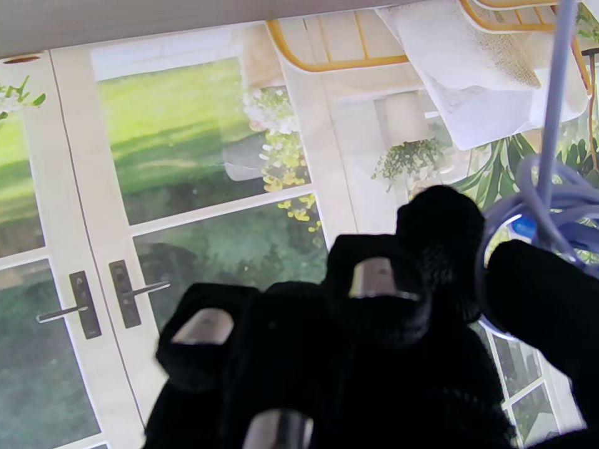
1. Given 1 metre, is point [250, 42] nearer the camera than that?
Yes.
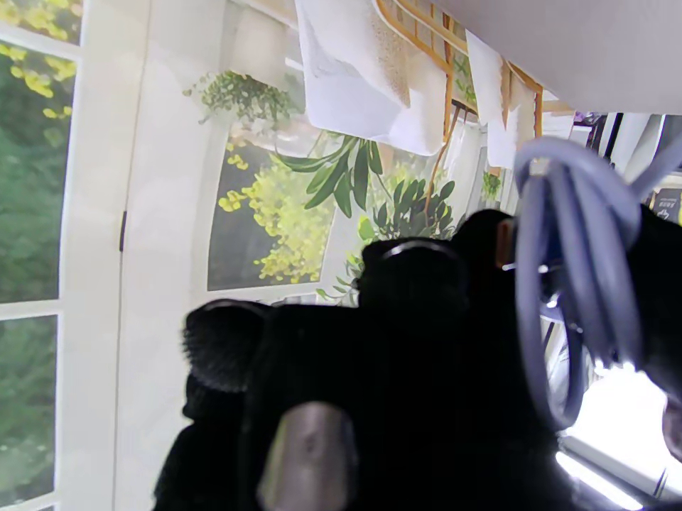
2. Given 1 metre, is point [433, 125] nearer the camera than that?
Yes.
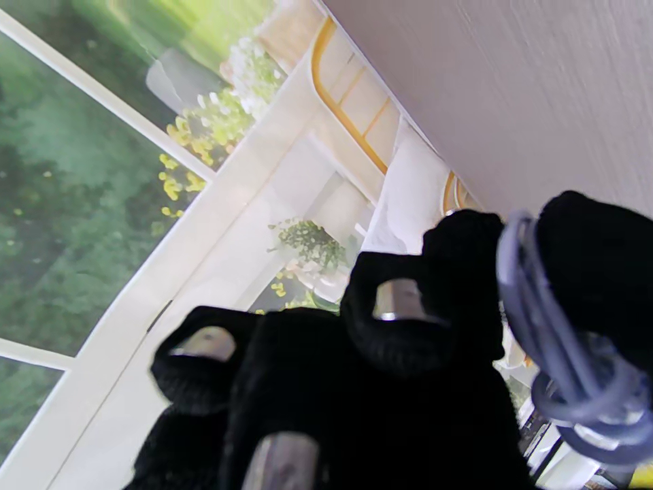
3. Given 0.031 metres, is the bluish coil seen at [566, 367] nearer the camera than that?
No.
